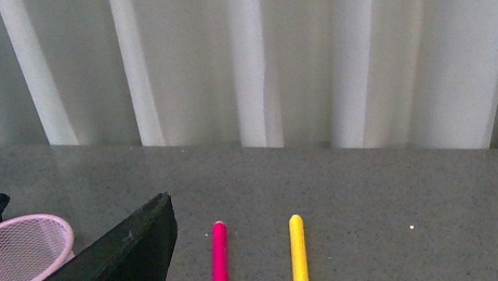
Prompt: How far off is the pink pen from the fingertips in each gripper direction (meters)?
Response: 0.099 m left, then 0.289 m down, then 0.211 m forward

